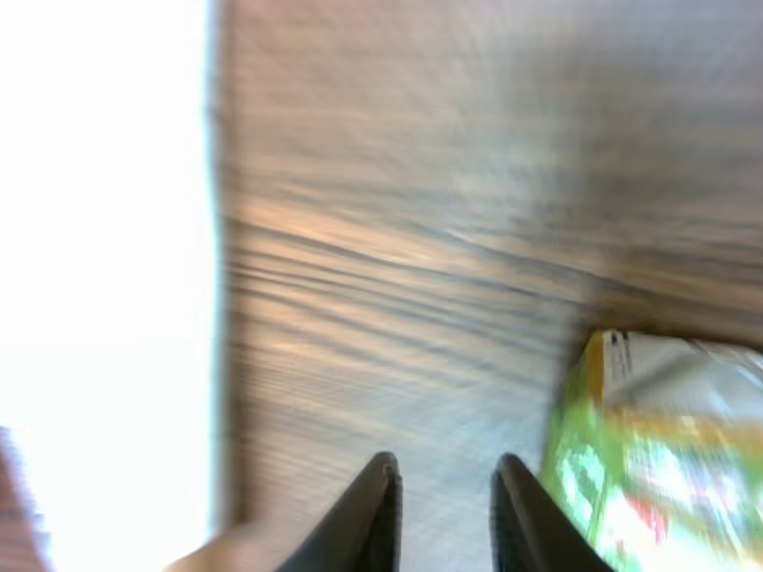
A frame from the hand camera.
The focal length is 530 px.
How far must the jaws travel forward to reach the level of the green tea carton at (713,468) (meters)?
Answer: The green tea carton at (713,468) is 0.022 meters ahead.
